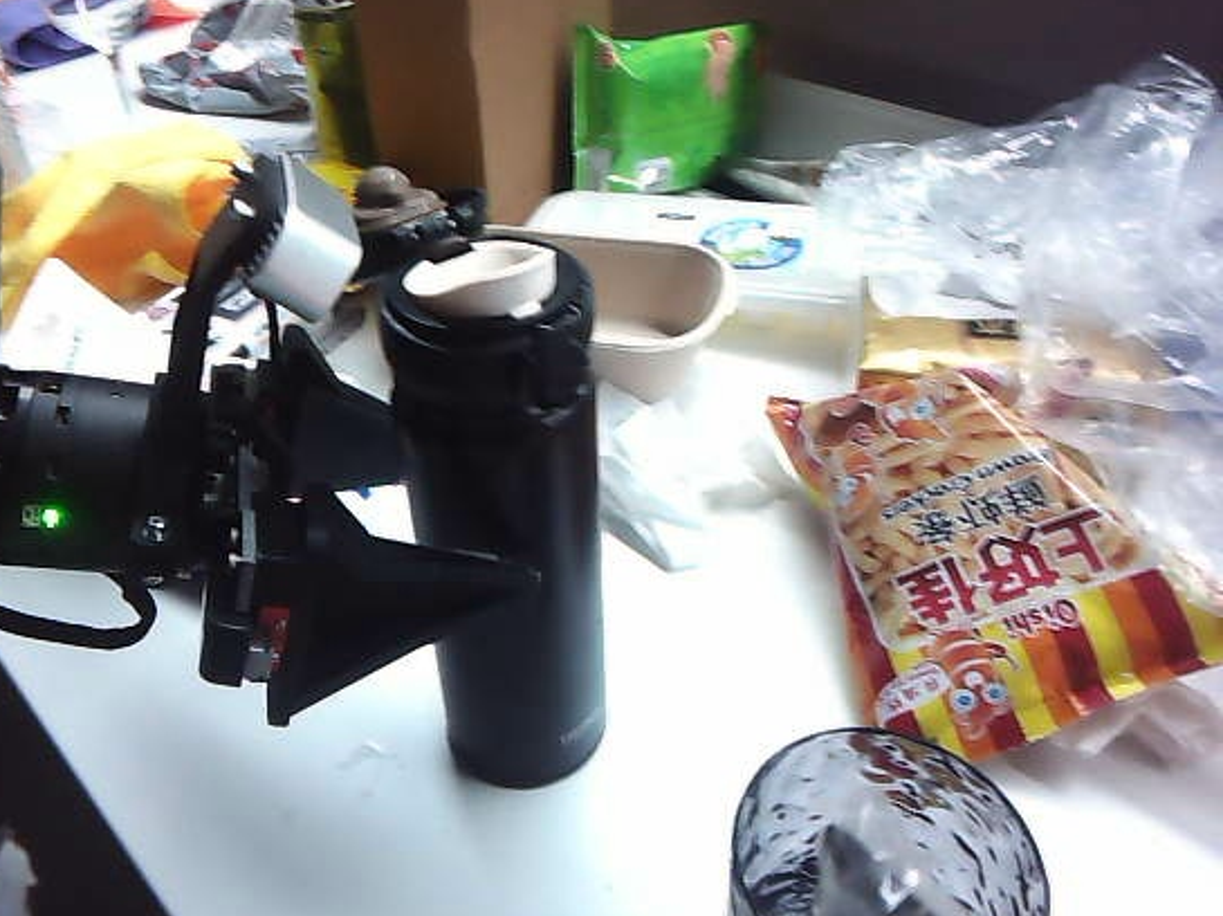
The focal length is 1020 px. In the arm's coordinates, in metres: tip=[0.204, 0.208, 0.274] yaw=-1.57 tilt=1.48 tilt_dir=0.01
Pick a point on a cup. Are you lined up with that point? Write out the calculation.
Cup: at (936, 825)
Spot straight below the gripper: below the picture
Offset right in the picture ≈ 0.115 m
Offset up in the picture ≈ 0.118 m
Picture right, in the arm's axes = (cos(yaw), sin(yaw)) = (cos(-1.57), sin(-1.57)) = (0.001, -1.000)
Picture up, in the arm's axes = (-sin(yaw), cos(yaw)) = (1.000, 0.001)
Move = offset right * picture right + offset up * picture up = 0.115 * (0.001, -1.000) + 0.118 * (1.000, 0.001) = (0.118, -0.115) m
Target = tip + move = (0.204, 0.208) + (0.118, -0.115) = (0.322, 0.093) m
Distance to move = sqrt(0.118^2 + (-0.115)^2) = 0.165 m
Lined up (within 0.02 m)? 0.165 >= 0.02, so no
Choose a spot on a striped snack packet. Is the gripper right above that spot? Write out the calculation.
Striped snack packet: at (1010, 607)
Spot straight below the gripper: below the picture
Offset right in the picture ≈ 0.173 m
Offset up in the picture ≈ 0.215 m
Picture right, in the arm's axes = (cos(yaw), sin(yaw)) = (cos(-1.57), sin(-1.57)) = (0.001, -1.000)
Picture up, in the arm's axes = (-sin(yaw), cos(yaw)) = (1.000, 0.001)
Move = offset right * picture right + offset up * picture up = 0.173 * (0.001, -1.000) + 0.215 * (1.000, 0.001) = (0.215, -0.173) m
Target = tip + move = (0.204, 0.208) + (0.215, -0.173) = (0.419, 0.035) m
Distance to move = sqrt(0.215^2 + (-0.173)^2) = 0.276 m
Lined up (within 0.02 m)? 0.276 >= 0.02, so no
